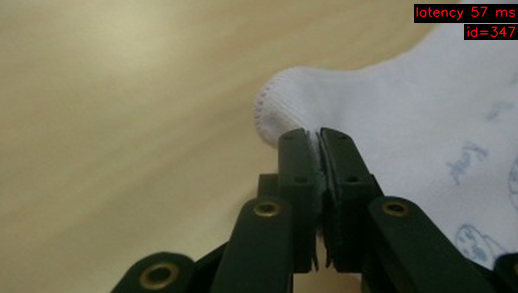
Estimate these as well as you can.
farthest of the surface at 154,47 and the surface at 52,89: the surface at 154,47
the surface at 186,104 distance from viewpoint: 19.7 cm
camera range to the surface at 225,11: 25.1 cm
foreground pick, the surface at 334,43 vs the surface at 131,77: the surface at 131,77
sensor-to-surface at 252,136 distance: 19.0 cm
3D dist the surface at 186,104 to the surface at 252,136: 4.4 cm
